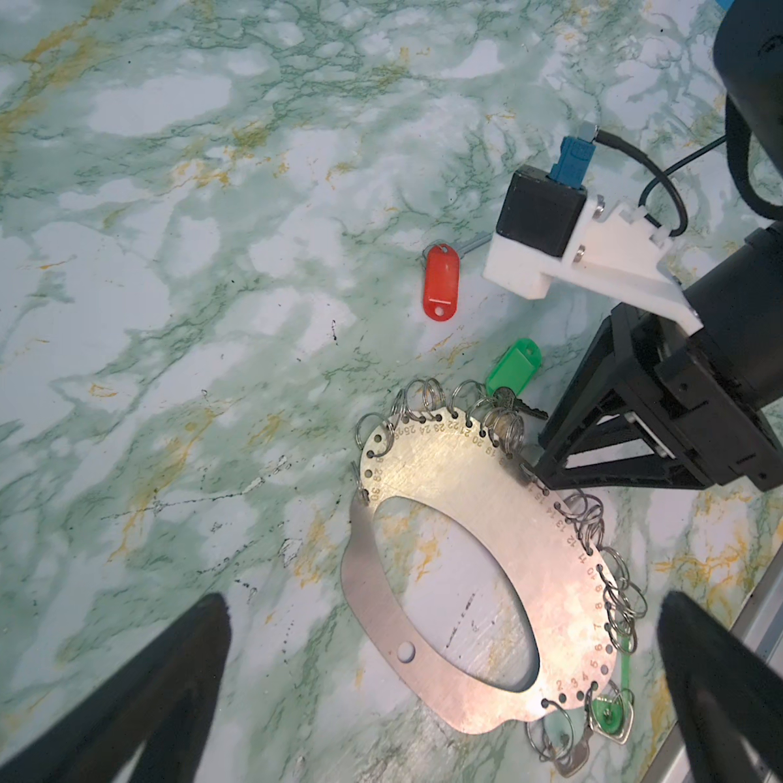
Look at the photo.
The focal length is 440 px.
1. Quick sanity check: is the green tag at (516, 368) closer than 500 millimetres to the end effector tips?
yes
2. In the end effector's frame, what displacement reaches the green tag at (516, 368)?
right: 51 millimetres, then down: 38 millimetres, then forward: 184 millimetres
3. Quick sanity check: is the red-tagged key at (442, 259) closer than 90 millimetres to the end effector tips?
no
